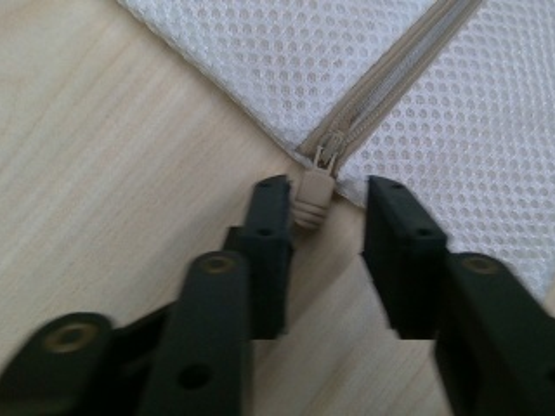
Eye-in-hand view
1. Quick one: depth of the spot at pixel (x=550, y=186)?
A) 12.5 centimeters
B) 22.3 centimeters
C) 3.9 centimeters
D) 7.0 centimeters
A) 12.5 centimeters
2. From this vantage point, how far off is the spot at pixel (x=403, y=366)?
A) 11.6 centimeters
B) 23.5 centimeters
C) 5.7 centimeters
A) 11.6 centimeters
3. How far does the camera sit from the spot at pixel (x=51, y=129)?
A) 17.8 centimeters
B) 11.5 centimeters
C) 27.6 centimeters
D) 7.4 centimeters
B) 11.5 centimeters
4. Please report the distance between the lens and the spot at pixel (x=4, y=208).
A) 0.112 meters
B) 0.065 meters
A) 0.112 meters
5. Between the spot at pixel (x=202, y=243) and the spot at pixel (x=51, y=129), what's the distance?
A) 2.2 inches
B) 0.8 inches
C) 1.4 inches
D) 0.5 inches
A) 2.2 inches
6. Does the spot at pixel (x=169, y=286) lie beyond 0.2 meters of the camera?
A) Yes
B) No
B) No
